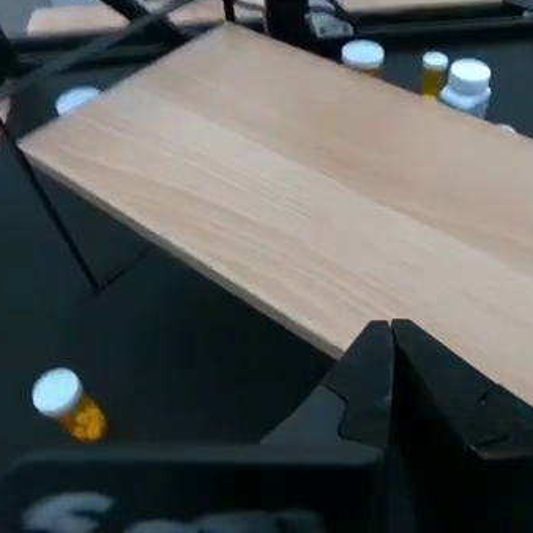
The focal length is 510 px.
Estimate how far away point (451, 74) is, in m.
0.504
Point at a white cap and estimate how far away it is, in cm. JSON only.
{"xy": [57, 393], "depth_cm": 30.2}
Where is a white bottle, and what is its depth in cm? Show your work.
Location: (464, 96)
Edge pixels: (449, 78), (490, 92)
Apparent span = sqrt((490 - 449)**2 + (92 - 78)**2) = 43 px
Physical span ~ 4.4 cm
Distance from the camera = focal length * physical span / apparent span = 510 * 4.4 / 43 = 52.2 cm
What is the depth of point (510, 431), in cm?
6.1
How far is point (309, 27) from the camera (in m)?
0.661
